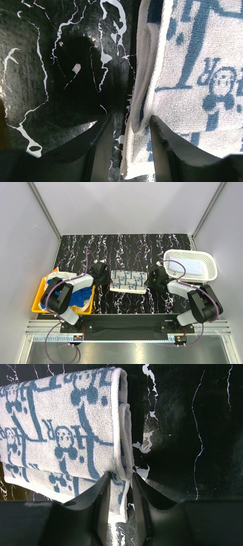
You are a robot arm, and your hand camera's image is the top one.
The spot at pixel (168, 43) appears at a camera distance of 12.0 cm.
Of the folded blue-and-white patterned towel at (216, 62) and the spot at pixel (172, 166), the camera is closer to the spot at pixel (172, 166).
Between the spot at pixel (225, 32) and the spot at pixel (79, 147), the more distant from the lens is the spot at pixel (225, 32).
The distance between the lens and the spot at pixel (11, 101) is 13.2 cm.
